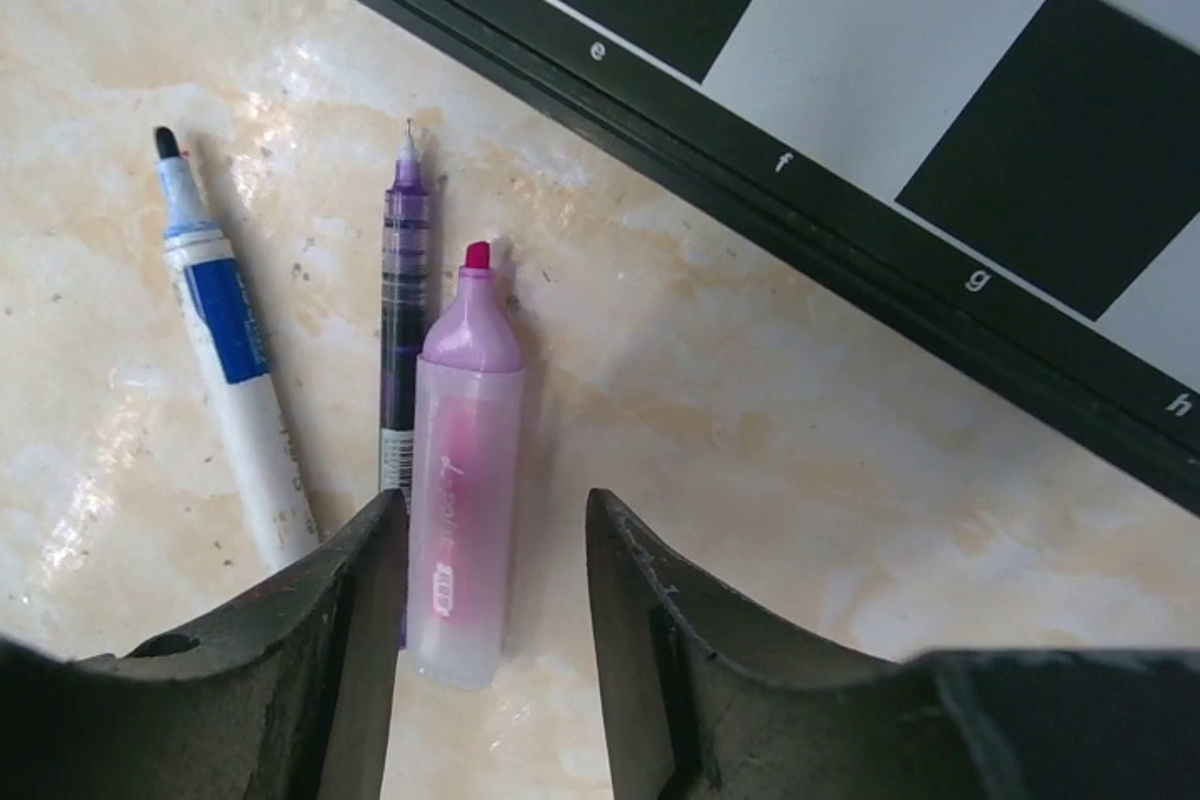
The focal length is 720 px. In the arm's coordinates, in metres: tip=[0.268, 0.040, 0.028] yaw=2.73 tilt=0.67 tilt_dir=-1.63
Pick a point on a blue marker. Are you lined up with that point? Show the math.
Blue marker: pixel (219, 320)
Spot straight below the gripper: (508, 490)
Offset right in the image ~ -0.067 m
Offset up in the image ~ 0.034 m
Image right, in the arm's axes = (cos(yaw), sin(yaw)) = (cos(2.73), sin(2.73)) = (-0.916, 0.400)
Image up, in the arm's axes = (-sin(yaw), cos(yaw)) = (-0.400, -0.916)
Move = offset right * image right + offset up * image up = -0.067 * (-0.916, 0.400) + 0.034 * (-0.400, -0.916) = (0.048, -0.058) m
Target = tip + move = (0.268, 0.040) + (0.048, -0.058) = (0.316, -0.018) m
Distance to move = sqrt(0.048**2 + (-0.058)**2) = 0.075 m
Lined up (within 0.02 m)? 0.075 >= 0.02, so no
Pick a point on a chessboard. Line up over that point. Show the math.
Chessboard: pixel (955, 149)
Spot straight below the gripper: (508, 490)
Offset right in the image ~ 0.075 m
Offset up in the image ~ 0.068 m
Image right, in the arm's axes = (cos(yaw), sin(yaw)) = (cos(2.73), sin(2.73)) = (-0.916, 0.400)
Image up, in the arm's axes = (-sin(yaw), cos(yaw)) = (-0.400, -0.916)
Move = offset right * image right + offset up * image up = 0.075 * (-0.916, 0.400) + 0.068 * (-0.400, -0.916) = (-0.096, -0.032) m
Target = tip + move = (0.268, 0.040) + (-0.096, -0.032) = (0.172, 0.008) m
Distance to move = sqrt((-0.096)**2 + (-0.032)**2) = 0.101 m
Lined up to begin with (within 0.02 m)? 0.101 >= 0.02, so no
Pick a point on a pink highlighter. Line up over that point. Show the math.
Pink highlighter: pixel (470, 359)
Spot straight below the gripper: (508, 490)
Offset right in the image ~ -0.007 m
Offset up in the image ~ 0.029 m
Image right, in the arm's axes = (cos(yaw), sin(yaw)) = (cos(2.73), sin(2.73)) = (-0.916, 0.400)
Image up, in the arm's axes = (-sin(yaw), cos(yaw)) = (-0.400, -0.916)
Move = offset right * image right + offset up * image up = -0.007 * (-0.916, 0.400) + 0.029 * (-0.400, -0.916) = (-0.005, -0.029) m
Target = tip + move = (0.268, 0.040) + (-0.005, -0.029) = (0.263, 0.011) m
Distance to move = sqrt((-0.005)**2 + (-0.029)**2) = 0.029 m
Lined up to begin with (within 0.02 m)? 0.029 >= 0.02, so no
